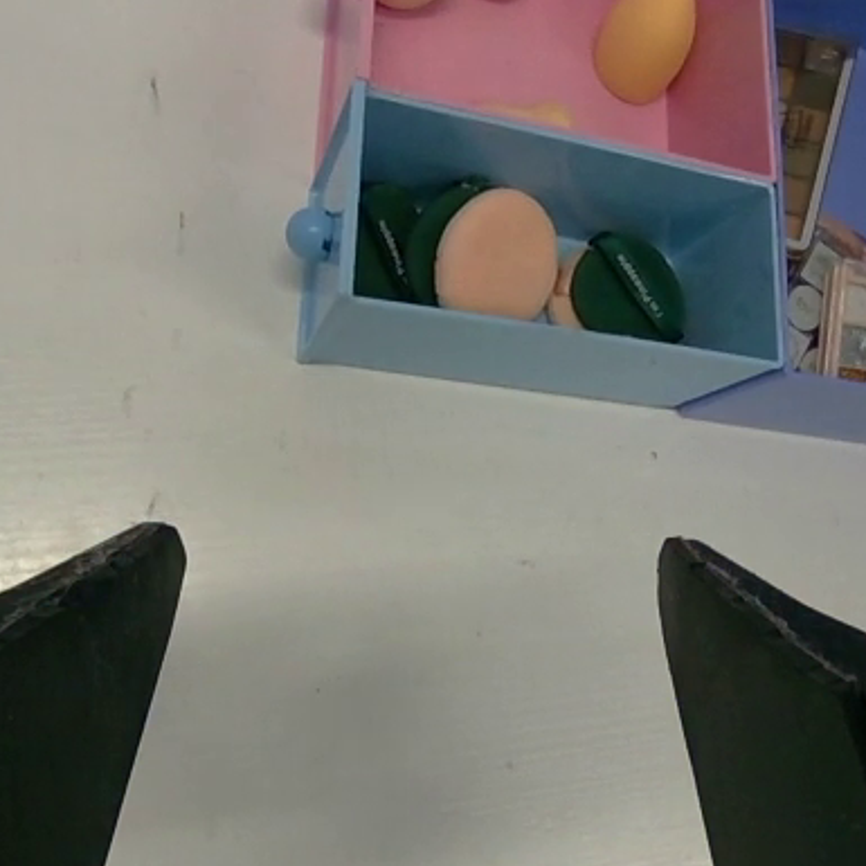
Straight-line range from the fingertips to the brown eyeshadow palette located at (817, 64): 385 mm.
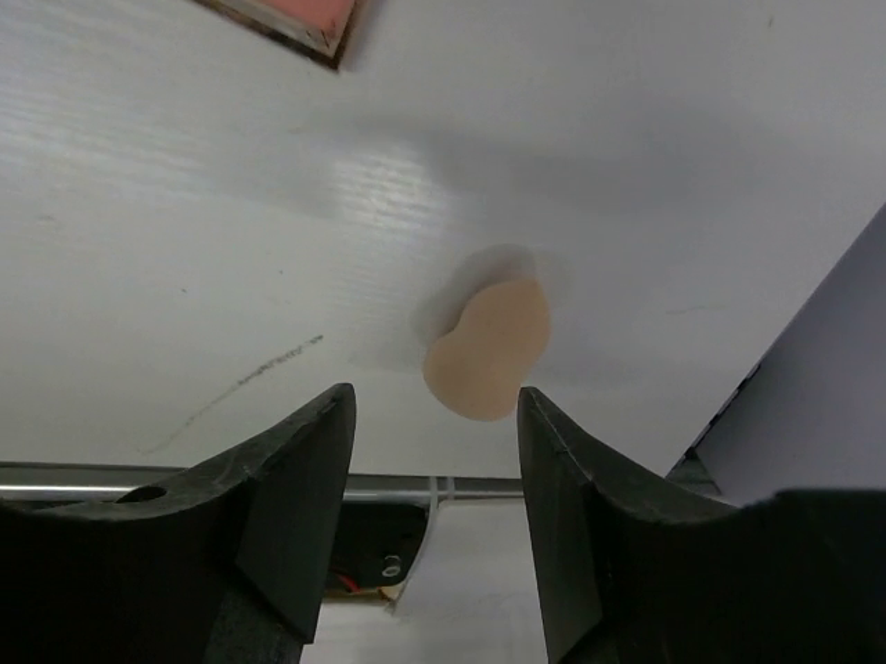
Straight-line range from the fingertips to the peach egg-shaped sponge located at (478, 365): 47 mm.
